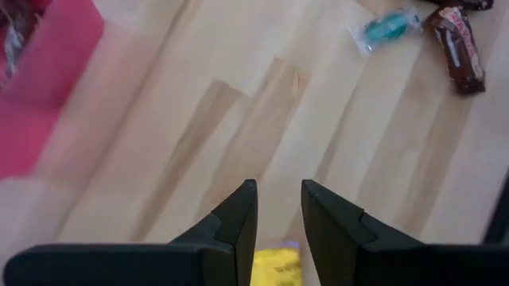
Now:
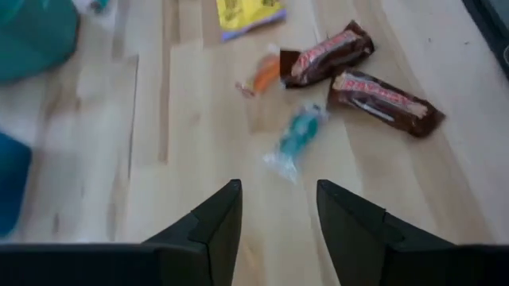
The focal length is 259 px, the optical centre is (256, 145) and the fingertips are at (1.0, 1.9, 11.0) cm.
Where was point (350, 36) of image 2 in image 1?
out of view
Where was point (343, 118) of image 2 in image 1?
[423, 43]
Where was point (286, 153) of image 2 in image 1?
[368, 37]
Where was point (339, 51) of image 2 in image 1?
out of view
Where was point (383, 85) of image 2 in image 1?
[471, 38]
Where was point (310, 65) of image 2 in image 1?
out of view
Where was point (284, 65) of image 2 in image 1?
out of view
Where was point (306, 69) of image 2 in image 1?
out of view
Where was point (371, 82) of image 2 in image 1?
[468, 29]
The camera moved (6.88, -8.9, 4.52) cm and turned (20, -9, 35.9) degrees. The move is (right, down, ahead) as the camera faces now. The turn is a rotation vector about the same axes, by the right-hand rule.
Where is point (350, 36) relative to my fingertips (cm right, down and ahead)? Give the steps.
In image 1: out of view, so can't triangulate
Depth ≈ 24.0 cm
Right of the camera = (x − centre x) × depth ÷ focal length = (350 − 256) × 24.0 ÷ 259 = 8.7 cm
Down from the camera = (y − centre y) × depth ÷ focal length = (36 − 145) × 24.0 ÷ 259 = -10.1 cm
Offset = (right, down, depth) − fingertips = (8.7, -10.1, 24.0) − (1.0, 1.9, 11.0) = (7.7, -12.0, 13.0) cm
Would closing now pinch that exact spot? no
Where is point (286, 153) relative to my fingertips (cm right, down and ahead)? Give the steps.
In image 1: (368, 37)
Lens distortion: small
With the camera's turn undone = (368, 37) rotated by (-20, 9, -35.9) degrees = (345, 72)
Parallax in y = 72 − 153 = -81 px
Pixels from centre = 72 − 145 = -73 px
Depth = (focal length × move down − pixels from centre × move ahead) ÷ parallax = (259 × (-8.9) − (-73) × 4.52) ÷ (-81) = (-2305.1 − (-329.96)) ÷ (-81) = -1975.14 ÷ (-81) = 24.4 cm
Right of the camera = (x − centre x) × depth ÷ focal length = (286 − 256) × 24.4 ÷ 259 = 2.8 cm
Down from the camera = (y − centre y) × depth ÷ focal length = (153 − 145) × 24.4 ÷ 259 = 0.8 cm
Offset = (right, down, depth) − fingertips = (2.8, 0.8, 24.4) − (1.0, 1.9, 11.0) = (1.8, -1.1, 13.4) cm
Would closing now pinch that exact spot? no
